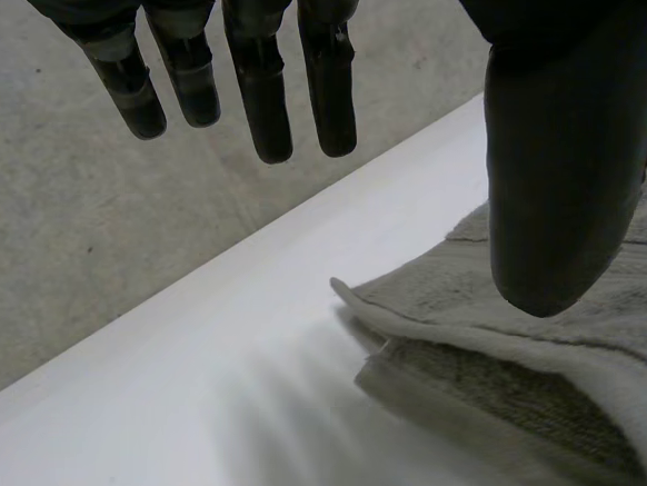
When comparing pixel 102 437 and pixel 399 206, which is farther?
pixel 399 206

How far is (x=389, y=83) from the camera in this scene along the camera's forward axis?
0.77 meters

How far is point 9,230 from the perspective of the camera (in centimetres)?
55.1

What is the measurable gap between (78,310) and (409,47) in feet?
2.25

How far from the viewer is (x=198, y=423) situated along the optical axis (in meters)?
0.28

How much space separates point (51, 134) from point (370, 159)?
0.48 m

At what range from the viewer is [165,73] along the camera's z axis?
2.001ft

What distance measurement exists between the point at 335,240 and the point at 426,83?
0.47 m

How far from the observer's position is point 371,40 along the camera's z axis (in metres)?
0.75

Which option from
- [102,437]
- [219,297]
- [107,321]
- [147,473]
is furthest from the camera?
[107,321]

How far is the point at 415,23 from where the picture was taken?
2.563 feet

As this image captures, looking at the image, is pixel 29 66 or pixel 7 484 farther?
pixel 29 66

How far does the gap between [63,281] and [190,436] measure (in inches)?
16.34

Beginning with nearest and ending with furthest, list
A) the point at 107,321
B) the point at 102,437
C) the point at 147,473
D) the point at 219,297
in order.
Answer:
the point at 147,473
the point at 102,437
the point at 219,297
the point at 107,321

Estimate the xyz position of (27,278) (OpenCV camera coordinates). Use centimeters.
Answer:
(-38.3, 4.6, 56.6)

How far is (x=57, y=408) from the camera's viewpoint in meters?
0.41

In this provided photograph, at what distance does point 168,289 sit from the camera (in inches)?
24.61

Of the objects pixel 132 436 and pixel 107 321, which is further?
pixel 107 321

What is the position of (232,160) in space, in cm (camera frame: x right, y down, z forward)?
(-13.7, -12.5, 66.6)

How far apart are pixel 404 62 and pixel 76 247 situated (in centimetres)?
60.9

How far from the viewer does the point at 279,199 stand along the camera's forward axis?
70.5 cm

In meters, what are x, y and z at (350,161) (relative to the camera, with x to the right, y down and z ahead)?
(0.047, -0.140, 0.755)

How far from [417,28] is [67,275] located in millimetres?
697
